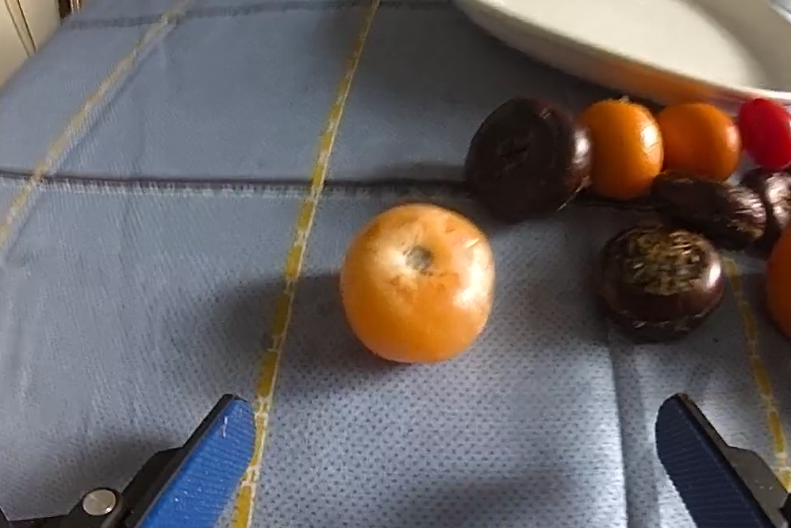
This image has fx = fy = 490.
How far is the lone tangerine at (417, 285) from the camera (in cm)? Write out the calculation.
Real size ≈ 4.3 cm
Opposite edges: (417, 202), (417, 364)
Size in the image = 364 - 202 = 162 px
Distance = focal length * real size / size in the image = 490 * 4.3 / 162 = 13.0 cm
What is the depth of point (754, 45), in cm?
27.4
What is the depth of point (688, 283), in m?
0.132
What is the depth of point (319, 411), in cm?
12.7
